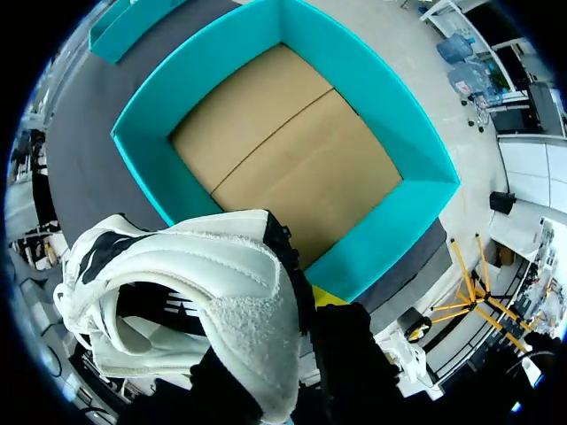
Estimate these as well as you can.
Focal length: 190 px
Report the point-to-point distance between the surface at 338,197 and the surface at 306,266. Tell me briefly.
Approximately 13.8 centimeters.

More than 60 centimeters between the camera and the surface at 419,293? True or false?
false

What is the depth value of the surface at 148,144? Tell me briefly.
Around 19.3 centimeters.

